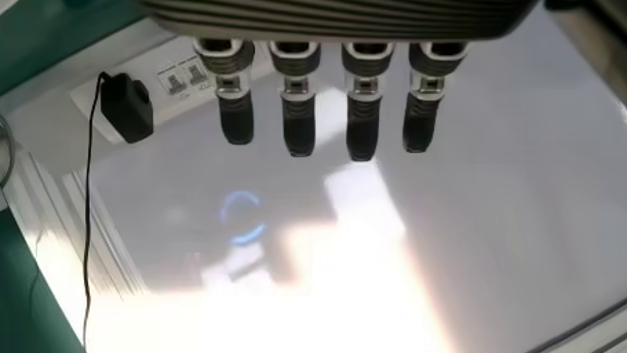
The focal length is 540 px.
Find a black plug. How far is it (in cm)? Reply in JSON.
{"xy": [124, 102], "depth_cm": 41.8}
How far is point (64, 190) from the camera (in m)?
0.53
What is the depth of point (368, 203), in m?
0.55
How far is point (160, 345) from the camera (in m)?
0.55
